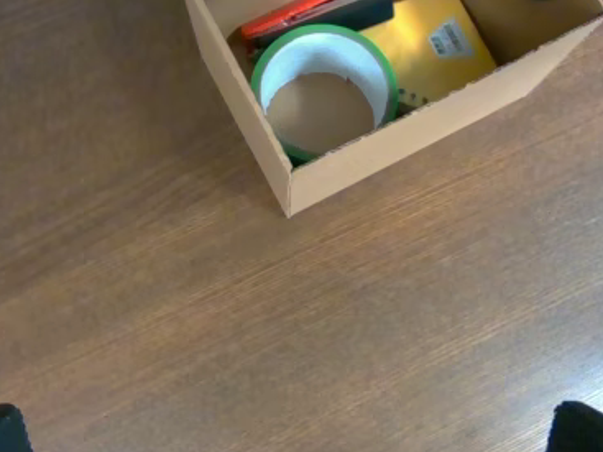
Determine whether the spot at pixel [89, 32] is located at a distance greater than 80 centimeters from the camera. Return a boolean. False
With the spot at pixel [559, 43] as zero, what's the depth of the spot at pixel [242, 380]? About 6.1 centimeters
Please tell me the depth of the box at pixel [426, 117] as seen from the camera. About 28.2 centimeters
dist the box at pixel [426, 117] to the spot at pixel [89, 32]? About 25.4 centimeters
